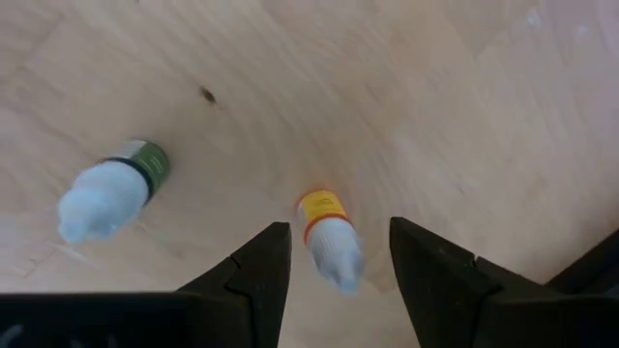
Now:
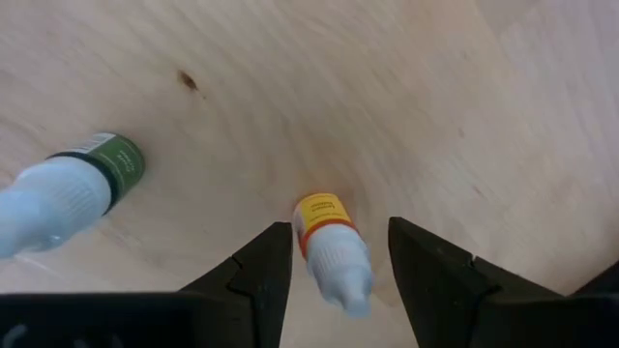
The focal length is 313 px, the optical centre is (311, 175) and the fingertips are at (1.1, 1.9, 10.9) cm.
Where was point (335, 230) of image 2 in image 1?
[333, 223]
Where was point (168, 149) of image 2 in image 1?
[190, 153]
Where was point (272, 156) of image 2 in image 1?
[279, 159]
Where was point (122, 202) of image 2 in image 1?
[153, 200]
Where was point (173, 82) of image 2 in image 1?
[195, 97]
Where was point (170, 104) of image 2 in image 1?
[193, 115]
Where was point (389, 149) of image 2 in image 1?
[381, 152]
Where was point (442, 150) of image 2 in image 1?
[428, 153]
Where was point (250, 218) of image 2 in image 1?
[259, 214]
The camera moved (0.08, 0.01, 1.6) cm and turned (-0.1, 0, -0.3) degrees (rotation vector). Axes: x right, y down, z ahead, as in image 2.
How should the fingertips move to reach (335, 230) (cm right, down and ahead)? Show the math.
In image 1: (333, 223)
Lens distortion: small
Corrected for the turn = (333, 223) rotated by (0.1, 0, 0.3) degrees = (333, 223)
Shift in y = 223 − 230 = -7 px, too small to triangulate
Estimated depth ≈ 8.7 cm
Right of the camera = (x − centre x) × depth ÷ focal length = (335 − 311) × 8.7 ÷ 313 = 0.7 cm
Down from the camera = (y − centre y) × depth ÷ focal length = (230 − 175) × 8.7 ÷ 313 = 1.5 cm
From the fingertips = (right, down, depth) − fingertips = (0.7, 1.5, 8.7) − (1.1, 1.9, 10.9) = (-0.4, -0.4, -2.2) cm
Between the fingers? maybe
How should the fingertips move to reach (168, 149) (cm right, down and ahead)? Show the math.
In image 1: (190, 153)
Lens distortion: small
Corrected for the turn = (190, 153) rotated by (0.1, 0, 0.3) degrees = (190, 152)
Shift in x = 190 − 168 = 22 px
Pixels from centre = 190 − 311 = -121 px
Depth = (focal length × move right − pixels from centre × move ahead) ÷ shift = (313 × 0.08 − (-121) × 1.6) ÷ 22 = (25.04 − (-193.6)) ÷ 22 = 218.64 ÷ 22 = 9.9 cm
Right of the camera = (x − centre x) × depth ÷ focal length = (168 − 311) × 9.9 ÷ 313 = -4.5 cm
Down from the camera = (y − centre y) × depth ÷ focal length = (149 − 175) × 9.9 ÷ 313 = -0.8 cm
From the fingertips = (right, down, depth) − fingertips = (-4.5, -0.8, 9.9) − (1.1, 1.9, 10.9) = (-5.6, -2.7, -1.0) cm
Between the fingers? no
